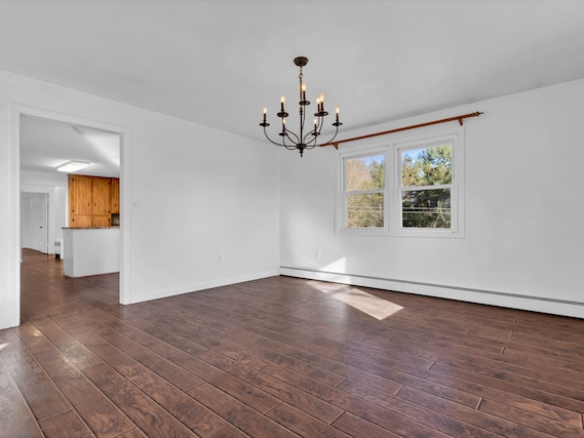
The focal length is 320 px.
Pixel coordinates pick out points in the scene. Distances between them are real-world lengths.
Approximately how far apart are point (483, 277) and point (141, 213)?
14.4 ft

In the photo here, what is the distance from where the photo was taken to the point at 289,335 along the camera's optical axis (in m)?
2.93

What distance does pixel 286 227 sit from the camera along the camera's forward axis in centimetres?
603

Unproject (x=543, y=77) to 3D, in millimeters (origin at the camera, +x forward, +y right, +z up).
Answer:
(3284, 2572, 1448)

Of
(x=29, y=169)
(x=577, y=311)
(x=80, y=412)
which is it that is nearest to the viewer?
(x=80, y=412)

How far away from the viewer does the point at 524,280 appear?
3.65 m

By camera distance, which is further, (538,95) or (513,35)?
(538,95)

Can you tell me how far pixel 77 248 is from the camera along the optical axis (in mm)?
6115

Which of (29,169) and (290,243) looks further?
(29,169)

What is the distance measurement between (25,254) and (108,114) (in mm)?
8980

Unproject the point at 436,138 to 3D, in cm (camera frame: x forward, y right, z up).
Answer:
(433, 195, 108)

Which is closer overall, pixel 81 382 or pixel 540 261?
pixel 81 382

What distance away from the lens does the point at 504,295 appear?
3.78 metres

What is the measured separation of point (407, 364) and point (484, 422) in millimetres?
691

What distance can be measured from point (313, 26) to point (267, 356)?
2.53m

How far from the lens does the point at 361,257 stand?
5041mm

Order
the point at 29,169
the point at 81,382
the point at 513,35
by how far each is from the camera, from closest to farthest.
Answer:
the point at 81,382, the point at 513,35, the point at 29,169

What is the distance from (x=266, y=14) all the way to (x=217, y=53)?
72 centimetres

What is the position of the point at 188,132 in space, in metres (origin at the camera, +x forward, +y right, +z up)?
(4.71, -1.51, 1.26)

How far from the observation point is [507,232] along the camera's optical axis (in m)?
3.76

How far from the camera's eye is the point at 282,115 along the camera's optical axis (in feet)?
8.57

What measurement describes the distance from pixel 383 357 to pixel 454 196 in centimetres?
261

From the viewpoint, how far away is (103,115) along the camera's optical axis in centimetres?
384
